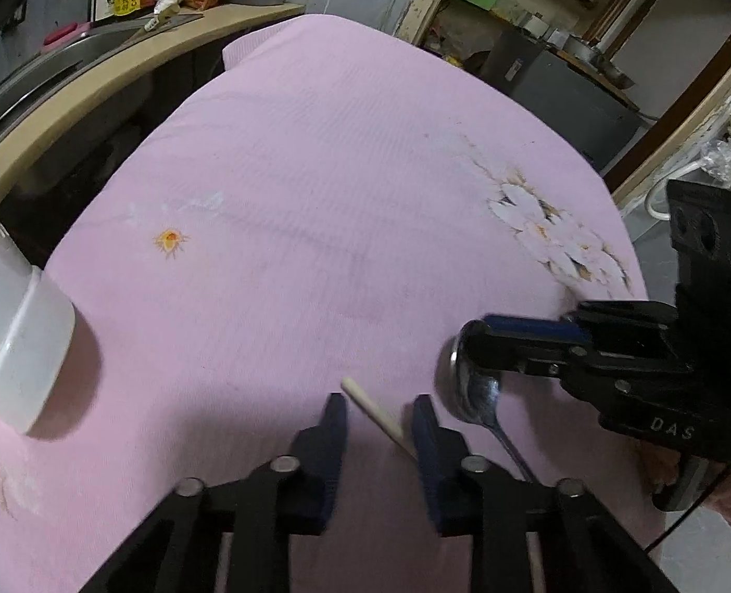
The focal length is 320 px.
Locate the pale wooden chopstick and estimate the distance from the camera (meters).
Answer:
[364,399], 0.121 meters

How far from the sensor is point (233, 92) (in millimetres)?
202

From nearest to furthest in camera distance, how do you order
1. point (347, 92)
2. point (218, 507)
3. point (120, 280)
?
point (218, 507)
point (120, 280)
point (347, 92)

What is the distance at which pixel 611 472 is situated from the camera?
132 millimetres

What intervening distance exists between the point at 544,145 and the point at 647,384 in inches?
14.06

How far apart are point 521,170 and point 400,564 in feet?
1.10

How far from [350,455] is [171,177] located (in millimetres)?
171

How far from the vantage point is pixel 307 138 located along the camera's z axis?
197mm

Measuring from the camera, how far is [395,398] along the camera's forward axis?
12.5 cm

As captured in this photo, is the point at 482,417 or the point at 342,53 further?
the point at 342,53

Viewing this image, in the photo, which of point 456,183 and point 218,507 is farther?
point 456,183

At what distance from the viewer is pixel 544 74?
28.19 inches

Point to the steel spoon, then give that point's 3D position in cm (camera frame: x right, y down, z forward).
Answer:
(475, 398), at (4.8, 4.4, 12.9)

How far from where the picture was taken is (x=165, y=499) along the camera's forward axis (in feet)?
0.19

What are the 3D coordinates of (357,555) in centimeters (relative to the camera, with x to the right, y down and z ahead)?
(-0.4, 9.2, 8.8)

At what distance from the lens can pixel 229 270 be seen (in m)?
0.13

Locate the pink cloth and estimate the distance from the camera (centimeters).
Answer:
(306, 195), 16.9 centimeters

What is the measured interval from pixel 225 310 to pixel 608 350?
19.4cm

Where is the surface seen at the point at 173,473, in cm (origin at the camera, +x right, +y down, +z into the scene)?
(-6.9, 6.0, 8.5)

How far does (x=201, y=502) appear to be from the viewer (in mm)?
60
